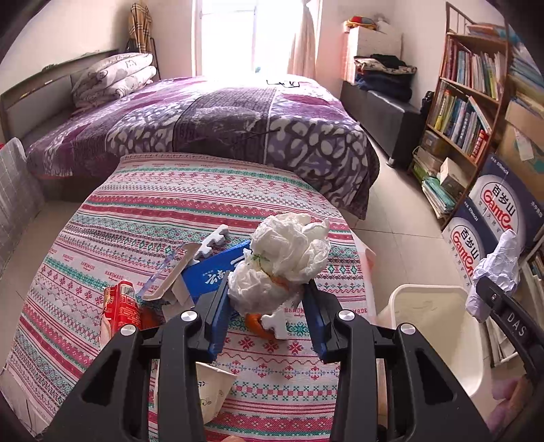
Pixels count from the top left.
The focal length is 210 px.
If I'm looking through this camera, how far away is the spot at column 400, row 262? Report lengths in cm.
~62.3 cm.
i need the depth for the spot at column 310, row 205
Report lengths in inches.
~15.9 in.
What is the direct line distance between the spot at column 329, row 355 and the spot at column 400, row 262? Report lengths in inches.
~28.3 in.
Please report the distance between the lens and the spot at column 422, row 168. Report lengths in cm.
~89.8 cm.
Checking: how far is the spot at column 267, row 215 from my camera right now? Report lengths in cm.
~35.3 cm.
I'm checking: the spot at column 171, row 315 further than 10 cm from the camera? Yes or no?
Yes.
